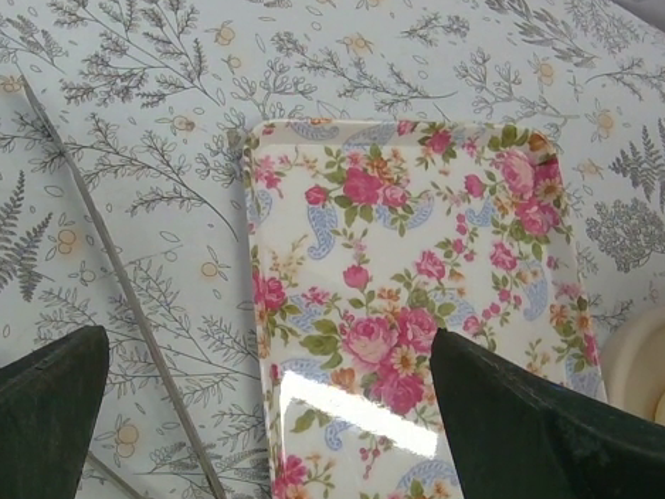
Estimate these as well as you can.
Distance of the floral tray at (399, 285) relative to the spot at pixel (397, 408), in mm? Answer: 72 millimetres.
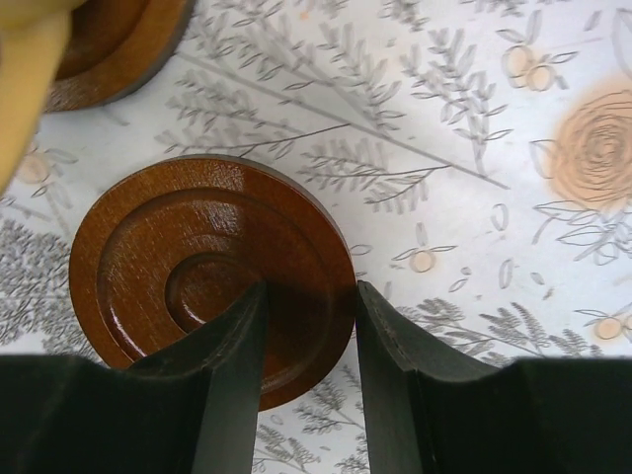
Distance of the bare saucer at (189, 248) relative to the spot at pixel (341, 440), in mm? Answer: 120 millimetres.
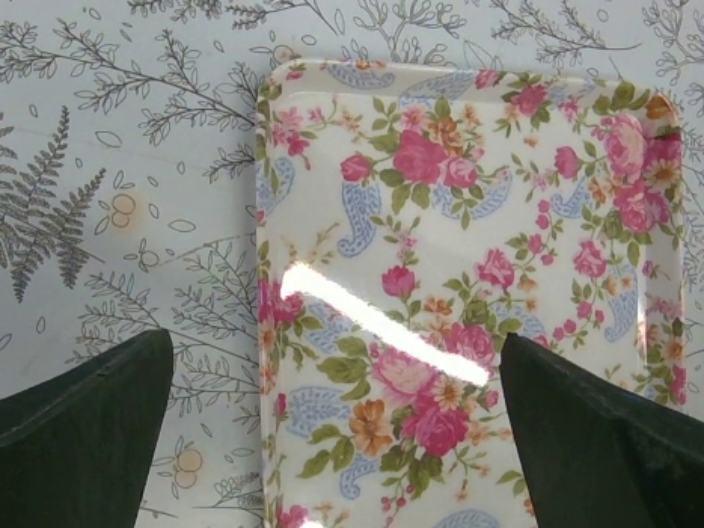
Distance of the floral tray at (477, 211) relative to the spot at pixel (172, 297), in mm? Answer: 143 millimetres.
